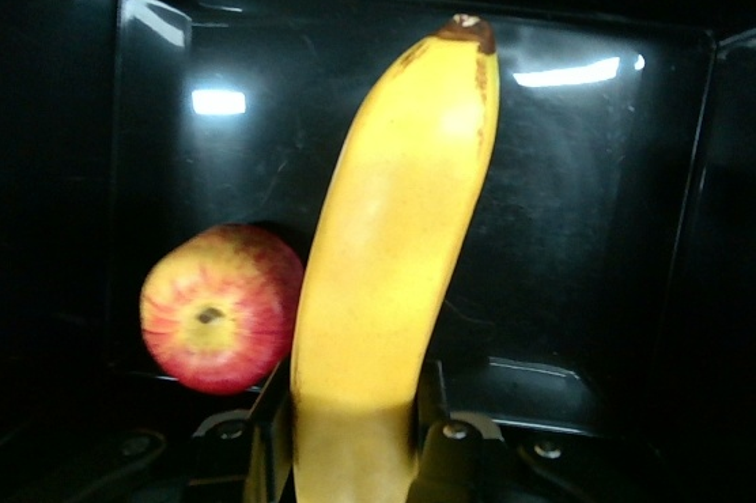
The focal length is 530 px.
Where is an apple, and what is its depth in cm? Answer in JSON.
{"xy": [218, 305], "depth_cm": 21.7}
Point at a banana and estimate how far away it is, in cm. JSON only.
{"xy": [411, 166], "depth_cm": 11.6}
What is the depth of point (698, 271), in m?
0.25
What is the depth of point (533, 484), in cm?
10.5
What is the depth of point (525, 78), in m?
0.26
